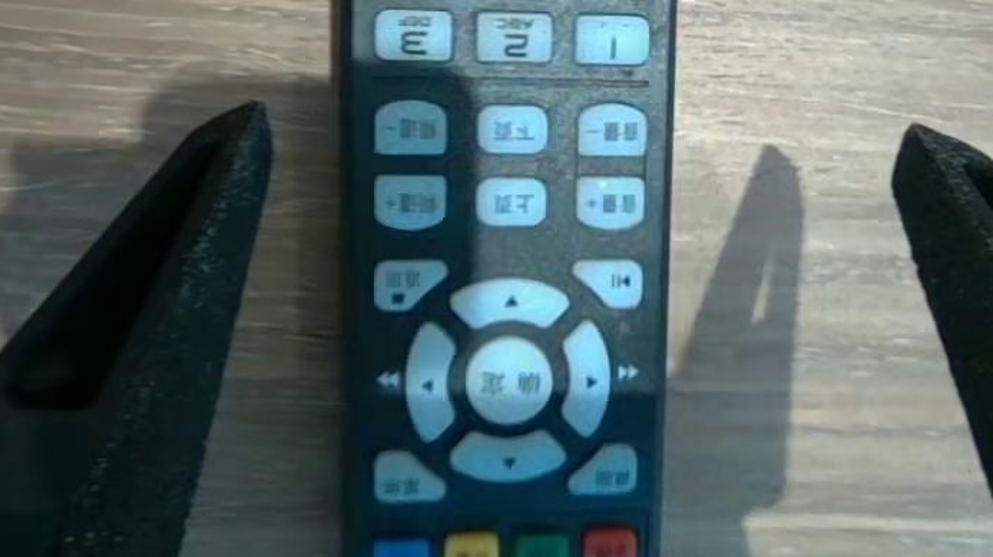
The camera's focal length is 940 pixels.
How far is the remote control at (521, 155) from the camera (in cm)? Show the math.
Real size ≈ 4.8 cm
Opposite edges: (340, 153), (670, 158)
Size in the image = sqrt((670 - 340)^2 + (158 - 153)^2) = 330 px
Depth = focal length * real size / size in the image = 940 * 4.8 / 330 = 13.7 cm
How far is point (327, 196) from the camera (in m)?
0.153
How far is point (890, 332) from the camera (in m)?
0.179
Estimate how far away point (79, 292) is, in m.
0.087
